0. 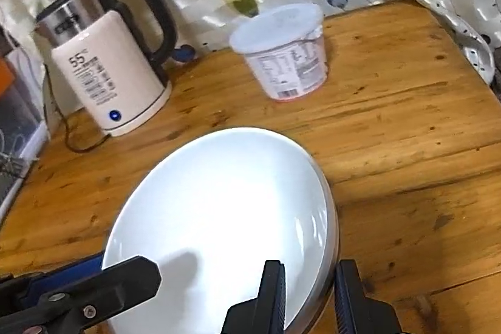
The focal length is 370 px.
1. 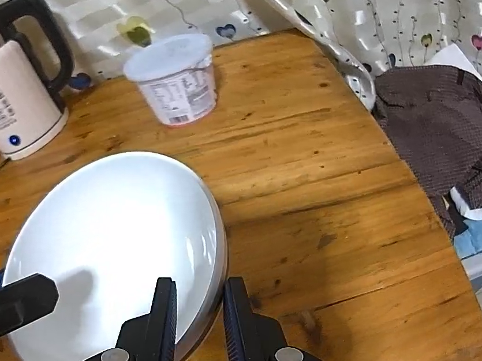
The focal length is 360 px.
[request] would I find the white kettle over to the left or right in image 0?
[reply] Left.
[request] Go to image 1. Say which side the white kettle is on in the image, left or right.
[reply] Left.
